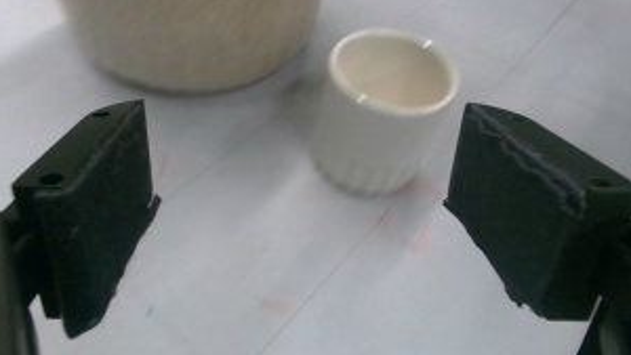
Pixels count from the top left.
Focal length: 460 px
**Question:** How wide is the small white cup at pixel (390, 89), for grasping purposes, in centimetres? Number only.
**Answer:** 5.7

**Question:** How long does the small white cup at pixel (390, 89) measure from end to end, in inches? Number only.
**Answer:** 3.4

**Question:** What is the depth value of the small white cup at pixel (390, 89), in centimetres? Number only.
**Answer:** 26.1

